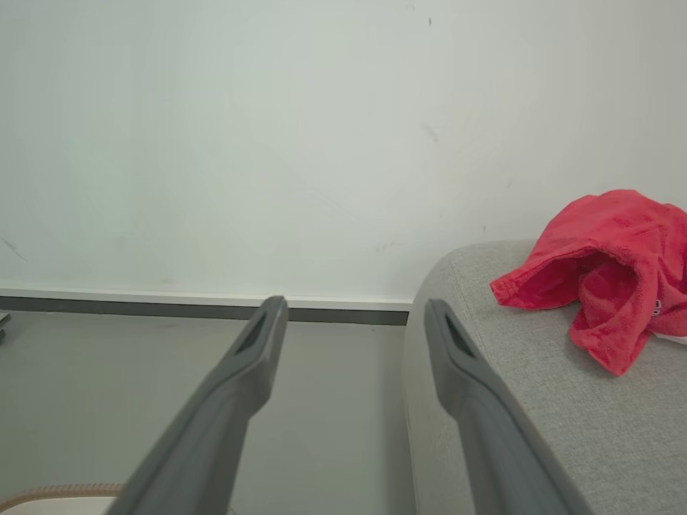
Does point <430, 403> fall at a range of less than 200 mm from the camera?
No.
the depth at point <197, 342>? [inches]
Approx. 30.4 in.
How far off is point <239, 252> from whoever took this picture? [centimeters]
Approx. 75.3 cm.
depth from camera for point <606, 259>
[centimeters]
Approx. 27.4 cm.
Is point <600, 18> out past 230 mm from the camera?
Yes.
